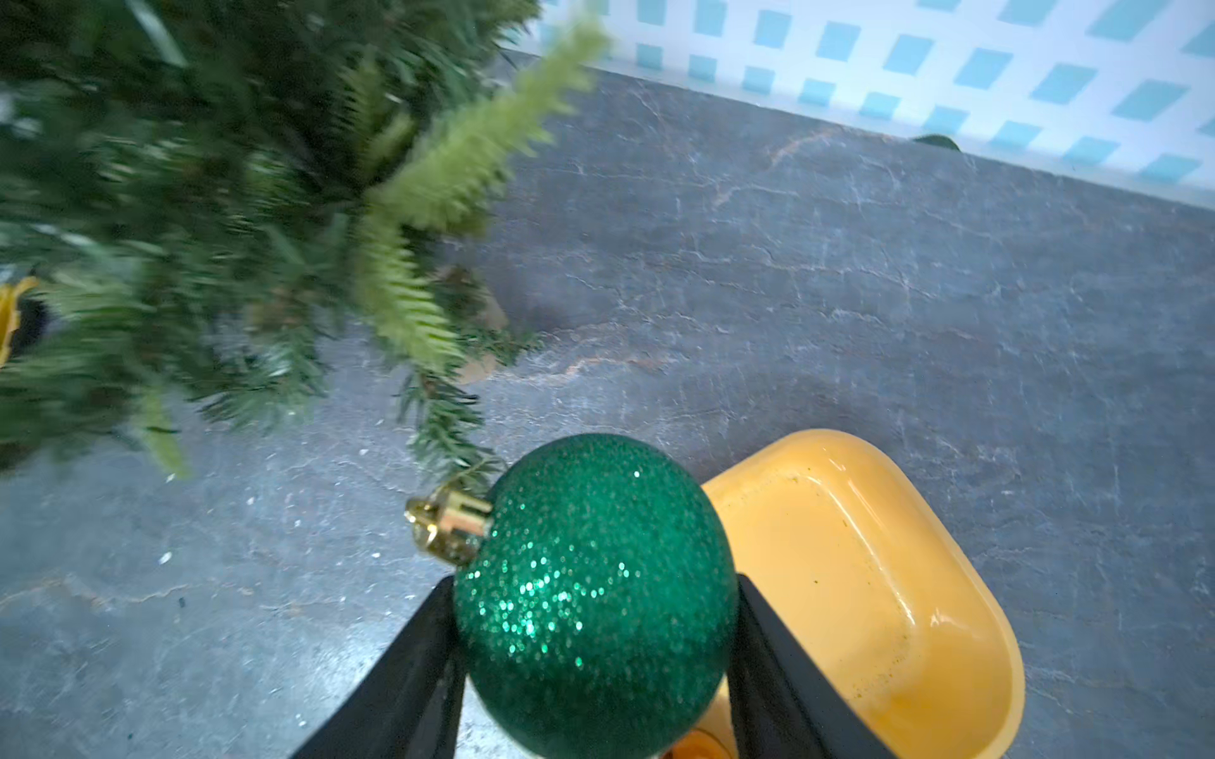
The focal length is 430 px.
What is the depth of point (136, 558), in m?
0.336
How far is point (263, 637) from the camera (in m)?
0.309
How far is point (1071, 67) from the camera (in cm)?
34.7
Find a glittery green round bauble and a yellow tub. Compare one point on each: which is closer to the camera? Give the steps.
Glittery green round bauble: pixel (597, 589), depth ≈ 6.9 cm
Yellow tub: pixel (841, 544), depth ≈ 30.0 cm
Depths: 6.9 < 30.0
Answer: glittery green round bauble
